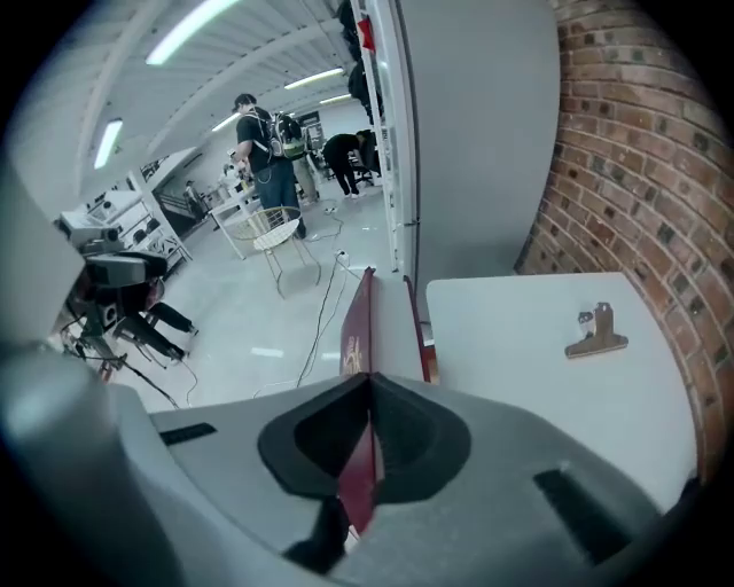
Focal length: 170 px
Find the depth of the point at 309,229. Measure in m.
2.341 metres
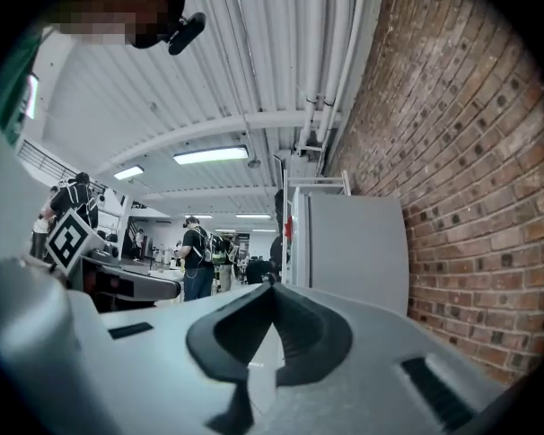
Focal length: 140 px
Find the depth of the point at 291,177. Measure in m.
2.337 metres
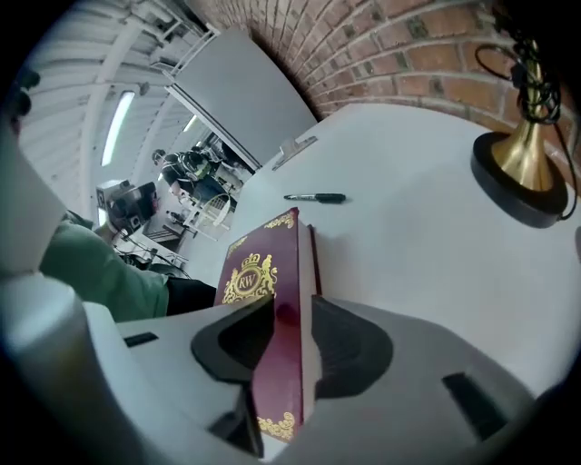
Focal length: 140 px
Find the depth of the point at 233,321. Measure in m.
0.062 metres
